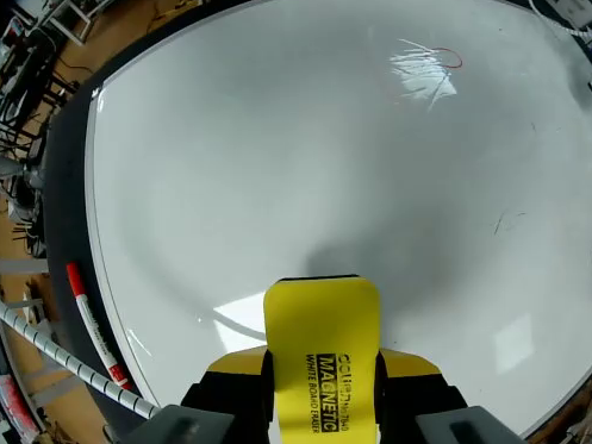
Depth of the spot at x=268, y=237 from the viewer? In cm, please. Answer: 16.8 cm
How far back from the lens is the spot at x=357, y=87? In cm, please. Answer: 17.5 cm
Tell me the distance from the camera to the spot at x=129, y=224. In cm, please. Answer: 18.4 cm
